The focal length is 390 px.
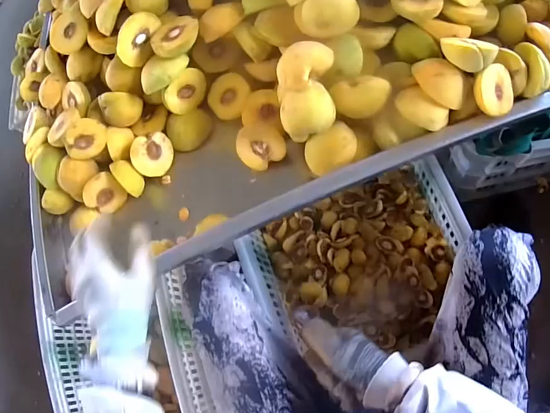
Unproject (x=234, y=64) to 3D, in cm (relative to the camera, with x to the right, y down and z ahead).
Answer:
(-6.5, -20.8, 54.1)

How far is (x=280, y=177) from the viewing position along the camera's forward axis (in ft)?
1.73

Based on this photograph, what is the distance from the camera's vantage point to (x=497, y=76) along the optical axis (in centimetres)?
36.7

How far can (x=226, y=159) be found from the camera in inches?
21.20

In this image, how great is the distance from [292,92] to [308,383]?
36.6 centimetres

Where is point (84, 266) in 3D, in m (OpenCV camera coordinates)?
(-0.189, 0.051, 0.343)

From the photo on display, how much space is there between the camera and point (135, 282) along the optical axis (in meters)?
0.34

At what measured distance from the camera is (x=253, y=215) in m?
0.43

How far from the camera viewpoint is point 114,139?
0.52 meters

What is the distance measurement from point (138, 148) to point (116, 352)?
29.2 cm

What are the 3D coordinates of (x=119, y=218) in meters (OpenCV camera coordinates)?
(-0.235, 0.012, 0.550)

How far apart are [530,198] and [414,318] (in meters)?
0.46

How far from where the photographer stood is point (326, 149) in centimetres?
43.3

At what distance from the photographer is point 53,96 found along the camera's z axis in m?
0.55

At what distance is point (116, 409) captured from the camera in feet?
0.94
